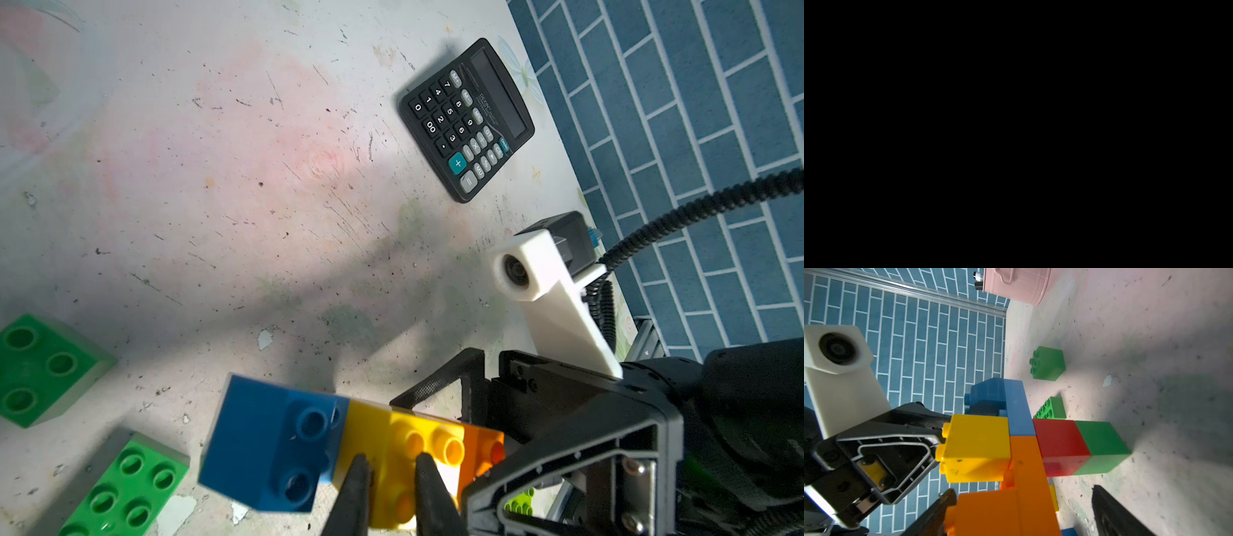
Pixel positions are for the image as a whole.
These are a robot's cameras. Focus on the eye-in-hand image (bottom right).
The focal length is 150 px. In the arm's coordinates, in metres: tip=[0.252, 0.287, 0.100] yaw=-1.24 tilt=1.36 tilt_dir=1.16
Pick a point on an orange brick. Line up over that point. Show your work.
Orange brick: at (1001, 514)
Spot straight below the gripper: (1130, 485)
Offset right in the picture ≈ 0.025 m, ignoring height (the point only appears left of the landing spot because of the viewpoint)
Offset up in the picture ≈ 0.000 m
Picture right, in the arm's axes = (cos(yaw), sin(yaw)) = (cos(-1.24), sin(-1.24)) = (0.325, -0.946)
Picture up, in the arm's axes = (-sin(yaw), cos(yaw)) = (0.946, 0.325)
Move = offset right × picture right + offset up × picture up = 0.025 × (0.325, -0.946) + 0.000 × (0.946, 0.325) = (0.008, -0.024) m
Target = tip + move = (0.252, 0.287) + (0.008, -0.024) = (0.260, 0.263) m
Distance to move = √(0.008² + (-0.024)²) = 0.025 m
Lined up before the move (within 0.02 m)? 0.025 ≥ 0.02, so no
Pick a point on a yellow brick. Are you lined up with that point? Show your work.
Yellow brick: at (977, 445)
Spot straight below the gripper: (1130, 485)
Offset right in the picture ≈ 0.003 m
Offset up in the picture ≈ 0.027 m
Picture right, in the arm's axes = (cos(yaw), sin(yaw)) = (cos(-1.24), sin(-1.24)) = (0.325, -0.946)
Picture up, in the arm's axes = (-sin(yaw), cos(yaw)) = (0.946, 0.325)
Move = offset right × picture right + offset up × picture up = 0.003 × (0.325, -0.946) + 0.027 × (0.946, 0.325) = (0.027, 0.006) m
Target = tip + move = (0.252, 0.287) + (0.027, 0.006) = (0.279, 0.293) m
Distance to move = √(0.027² + 0.006²) = 0.028 m
Lined up (within 0.02 m)? 0.028 ≥ 0.02, so no
